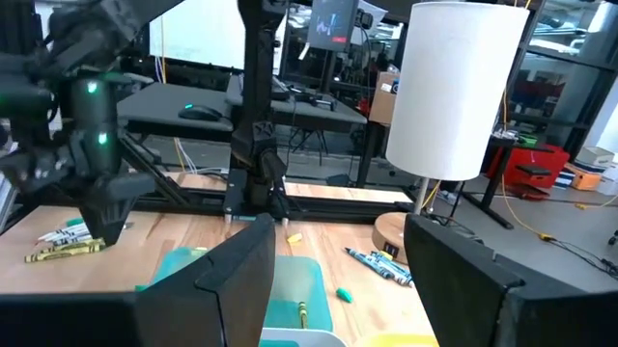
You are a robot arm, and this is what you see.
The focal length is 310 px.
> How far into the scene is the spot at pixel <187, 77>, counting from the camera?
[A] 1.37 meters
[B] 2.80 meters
B
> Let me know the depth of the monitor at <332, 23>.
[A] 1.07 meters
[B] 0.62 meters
A
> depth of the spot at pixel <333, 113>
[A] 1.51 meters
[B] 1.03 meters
B
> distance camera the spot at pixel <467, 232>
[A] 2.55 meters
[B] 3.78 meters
A
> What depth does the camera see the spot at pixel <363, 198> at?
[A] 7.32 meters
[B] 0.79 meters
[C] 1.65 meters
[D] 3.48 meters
B
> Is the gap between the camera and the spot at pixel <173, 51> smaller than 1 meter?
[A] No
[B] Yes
A
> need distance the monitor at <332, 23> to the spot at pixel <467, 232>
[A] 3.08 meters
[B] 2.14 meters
B
